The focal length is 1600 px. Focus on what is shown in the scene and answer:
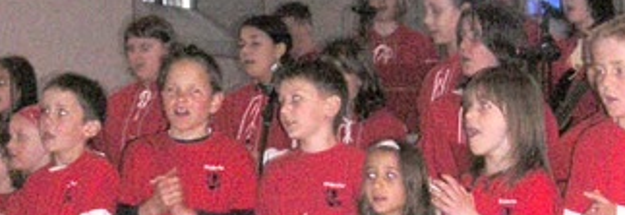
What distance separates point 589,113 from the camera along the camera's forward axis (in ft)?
20.1

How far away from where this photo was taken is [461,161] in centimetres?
563

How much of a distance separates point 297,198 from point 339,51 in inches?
47.4

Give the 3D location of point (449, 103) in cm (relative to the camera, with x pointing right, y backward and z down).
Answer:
(51, -589, -1)

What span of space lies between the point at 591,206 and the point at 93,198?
1809 millimetres

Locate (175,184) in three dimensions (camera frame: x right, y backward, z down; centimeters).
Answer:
(-44, -516, 25)

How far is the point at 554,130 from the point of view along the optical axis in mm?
5458

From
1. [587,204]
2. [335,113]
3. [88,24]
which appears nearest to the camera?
[587,204]

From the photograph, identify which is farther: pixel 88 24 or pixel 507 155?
pixel 88 24

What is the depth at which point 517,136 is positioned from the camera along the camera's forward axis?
15.8ft

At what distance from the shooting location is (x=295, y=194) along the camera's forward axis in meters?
5.33

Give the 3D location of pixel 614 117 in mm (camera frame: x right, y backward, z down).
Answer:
(876, -4596, 28)

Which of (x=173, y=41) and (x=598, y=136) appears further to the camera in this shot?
(x=173, y=41)

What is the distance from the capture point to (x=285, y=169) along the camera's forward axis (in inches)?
212

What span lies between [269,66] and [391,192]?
2.27 metres

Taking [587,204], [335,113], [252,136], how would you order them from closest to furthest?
[587,204]
[335,113]
[252,136]

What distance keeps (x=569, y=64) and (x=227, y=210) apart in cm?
172

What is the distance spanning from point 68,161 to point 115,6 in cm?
588

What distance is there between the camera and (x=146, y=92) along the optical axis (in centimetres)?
701

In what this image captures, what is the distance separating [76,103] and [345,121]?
1271 mm

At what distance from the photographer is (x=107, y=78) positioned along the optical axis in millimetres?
11188

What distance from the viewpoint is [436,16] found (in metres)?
6.51

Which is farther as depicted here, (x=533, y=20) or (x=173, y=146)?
(x=533, y=20)
